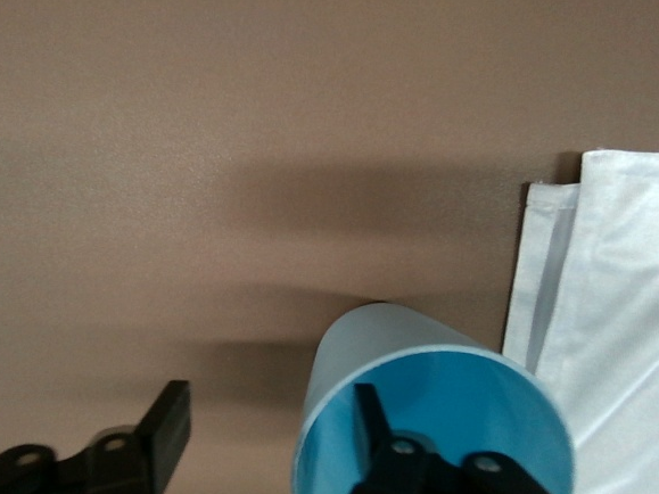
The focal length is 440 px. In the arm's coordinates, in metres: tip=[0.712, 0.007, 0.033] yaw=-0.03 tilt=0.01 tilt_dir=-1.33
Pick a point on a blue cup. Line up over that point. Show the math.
Blue cup: at (386, 345)
Where the gripper would land: (275, 377)
Gap right in the image: about 0.035 m
Gap up in the image: about 0.039 m
Image right, in the arm's axes = (cos(yaw), sin(yaw)) = (cos(-0.03), sin(-0.03)) = (1.000, -0.030)
Image up, in the arm's axes = (-sin(yaw), cos(yaw)) = (0.030, 1.000)
Move = gap right * image right + gap up * image up = 0.035 * (1.000, -0.030) + 0.039 * (0.030, 1.000) = (0.036, 0.038) m
New position = tip + move = (0.712, 0.007) + (0.036, 0.038) = (0.748, 0.045) m
Distance to move = sqrt(0.036^2 + 0.038^2) = 0.052 m
Lined up already (within 0.02 m)? 0.052 >= 0.02, so no
